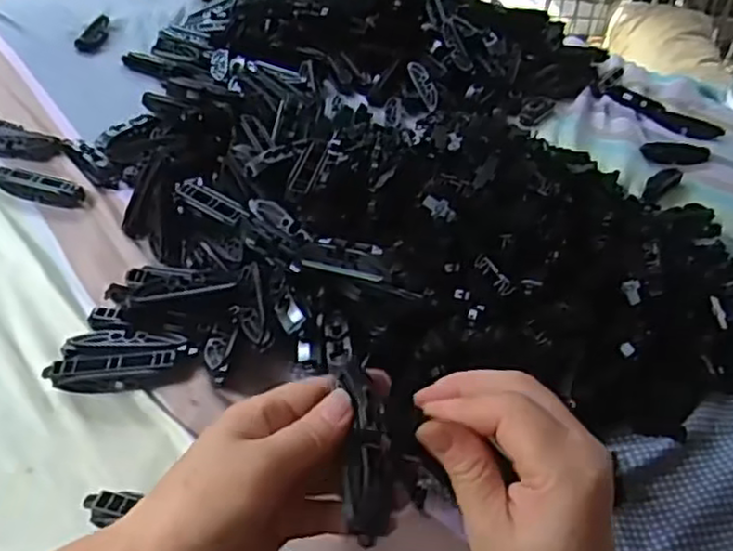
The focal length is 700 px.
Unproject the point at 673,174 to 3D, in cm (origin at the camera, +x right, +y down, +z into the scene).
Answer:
(31.9, -10.5, 72.3)

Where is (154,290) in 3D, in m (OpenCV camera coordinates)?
(-0.139, 0.010, 0.456)

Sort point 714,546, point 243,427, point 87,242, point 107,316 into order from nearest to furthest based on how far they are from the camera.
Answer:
1. point 243,427
2. point 714,546
3. point 107,316
4. point 87,242

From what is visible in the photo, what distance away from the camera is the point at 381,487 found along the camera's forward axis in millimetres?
303

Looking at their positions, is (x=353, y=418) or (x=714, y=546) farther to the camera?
(x=714, y=546)

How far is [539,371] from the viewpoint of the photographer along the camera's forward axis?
0.430 m

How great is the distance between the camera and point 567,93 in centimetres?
87.8

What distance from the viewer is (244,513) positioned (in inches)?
10.89

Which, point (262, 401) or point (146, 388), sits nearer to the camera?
point (262, 401)

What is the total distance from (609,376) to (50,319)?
0.370 metres

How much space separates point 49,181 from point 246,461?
0.391m

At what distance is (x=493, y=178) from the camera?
473mm

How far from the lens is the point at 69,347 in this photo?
1.423 ft

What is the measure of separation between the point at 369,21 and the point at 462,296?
55.0 centimetres

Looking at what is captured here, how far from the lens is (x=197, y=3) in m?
0.972

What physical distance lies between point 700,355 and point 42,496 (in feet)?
1.385

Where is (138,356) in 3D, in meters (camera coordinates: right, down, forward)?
(-0.139, 0.049, 0.426)

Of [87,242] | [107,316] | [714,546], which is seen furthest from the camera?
[87,242]

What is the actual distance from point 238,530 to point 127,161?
0.427m

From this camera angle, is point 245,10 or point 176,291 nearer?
point 176,291

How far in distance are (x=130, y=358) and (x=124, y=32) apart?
60.4 cm

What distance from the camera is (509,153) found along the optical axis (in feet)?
1.572

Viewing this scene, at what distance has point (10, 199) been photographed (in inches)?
22.51
